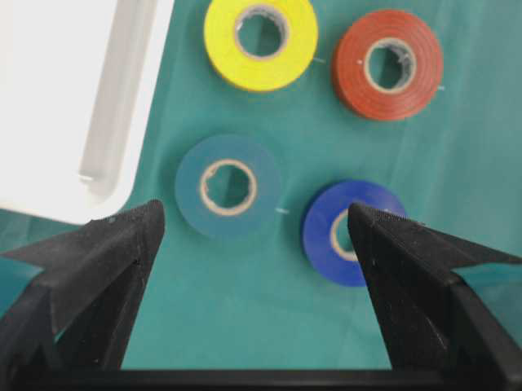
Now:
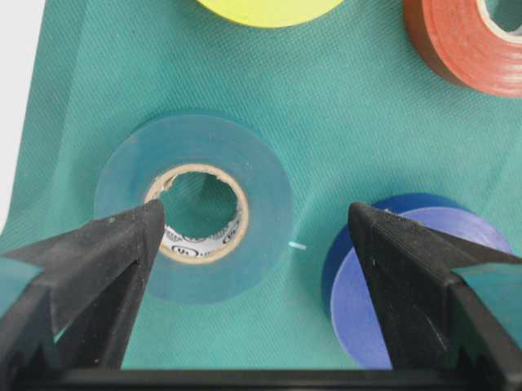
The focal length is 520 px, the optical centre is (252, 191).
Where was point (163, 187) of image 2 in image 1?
[211, 173]
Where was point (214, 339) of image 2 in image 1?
[238, 269]
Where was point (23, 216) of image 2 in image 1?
[132, 195]
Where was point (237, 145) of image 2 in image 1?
[249, 150]
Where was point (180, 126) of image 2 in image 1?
[219, 141]
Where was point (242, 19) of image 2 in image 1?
[250, 86]
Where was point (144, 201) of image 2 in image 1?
[201, 181]
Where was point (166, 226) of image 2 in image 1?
[210, 200]
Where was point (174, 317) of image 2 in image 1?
[215, 255]
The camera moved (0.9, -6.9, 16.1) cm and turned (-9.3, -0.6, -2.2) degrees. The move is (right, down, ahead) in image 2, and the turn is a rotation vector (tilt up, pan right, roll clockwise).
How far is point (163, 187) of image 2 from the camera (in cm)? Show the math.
Match in image 1: (211, 173)
Lens distortion: small
Corrected for the turn = (211, 173) rotated by (9.3, 0.6, 2.2) degrees = (218, 86)
Shift in y = 86 − 187 = -101 px
Pixels from centre = 86 − 191 = -105 px
Depth = (focal length × move down − pixels from centre × move ahead) / shift = (520 × (-6.9) − (-105) × 16.1) / (-101) = (-3588 − (-1690.5)) / (-101) = -1897.5 / (-101) = 18.8 cm
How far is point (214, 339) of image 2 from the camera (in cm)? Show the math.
Match in image 1: (238, 269)
Lens distortion: small
Corrected for the turn = (238, 269) rotated by (9.3, 0.6, 2.2) degrees = (242, 184)
Shift in y = 184 − 339 = -155 px
Pixels from centre = 184 − 191 = -7 px
Depth = (focal length × move down − pixels from centre × move ahead) / shift = (520 × (-6.9) − (-7) × 16.1) / (-155) = (-3588 − (-112.7)) / (-155) = -3475.3 / (-155) = 22.4 cm
